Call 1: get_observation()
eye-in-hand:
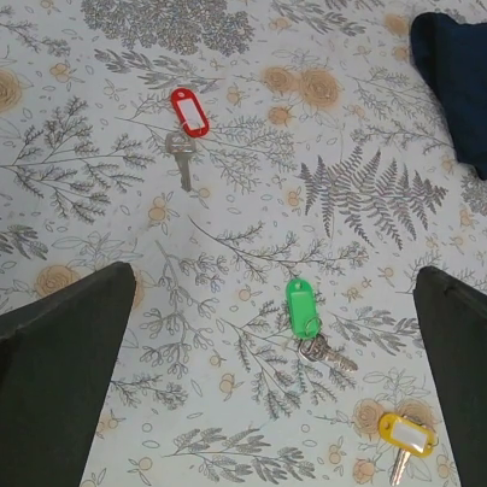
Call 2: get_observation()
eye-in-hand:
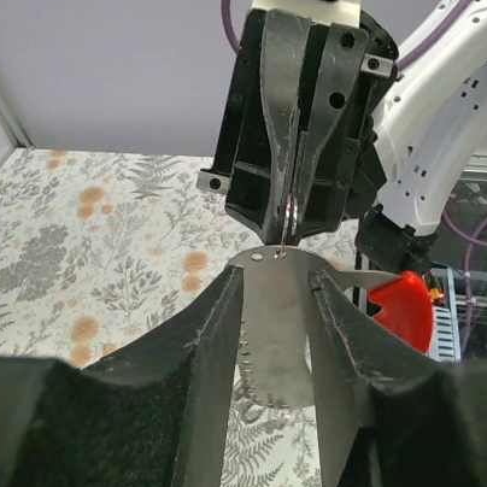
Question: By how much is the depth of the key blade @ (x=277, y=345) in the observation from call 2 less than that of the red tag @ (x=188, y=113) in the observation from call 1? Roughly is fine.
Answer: 24 centimetres.

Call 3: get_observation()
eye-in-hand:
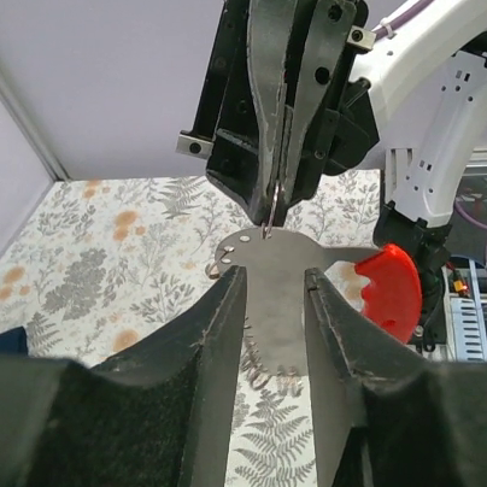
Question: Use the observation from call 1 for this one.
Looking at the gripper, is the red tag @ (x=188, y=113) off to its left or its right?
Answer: Left.

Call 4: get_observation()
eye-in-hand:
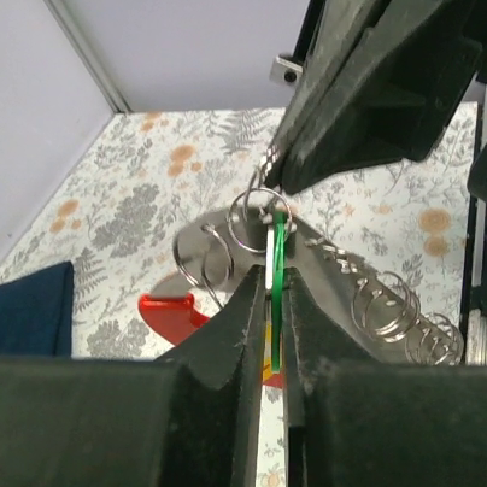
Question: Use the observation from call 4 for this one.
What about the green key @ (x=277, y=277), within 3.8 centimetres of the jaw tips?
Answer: Yes.

